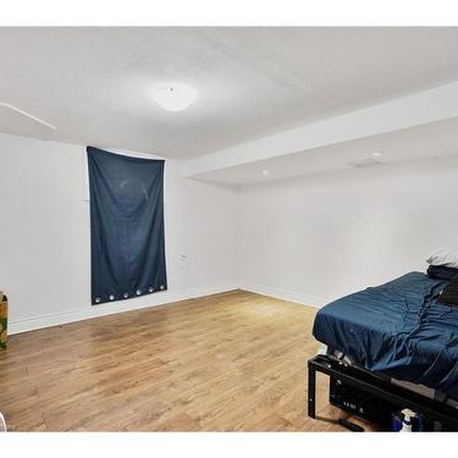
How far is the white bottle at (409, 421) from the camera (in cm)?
145.0
